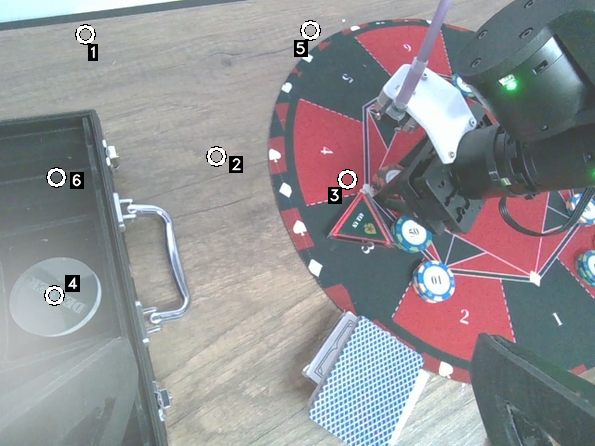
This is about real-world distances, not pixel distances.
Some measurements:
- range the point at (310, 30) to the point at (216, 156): 0.230 metres
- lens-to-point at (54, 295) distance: 0.279 metres
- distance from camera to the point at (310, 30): 0.467 metres
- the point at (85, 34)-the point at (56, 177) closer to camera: the point at (56, 177)
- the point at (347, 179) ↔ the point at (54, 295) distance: 0.284 metres
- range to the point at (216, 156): 0.369 metres
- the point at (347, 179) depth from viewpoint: 0.389 metres
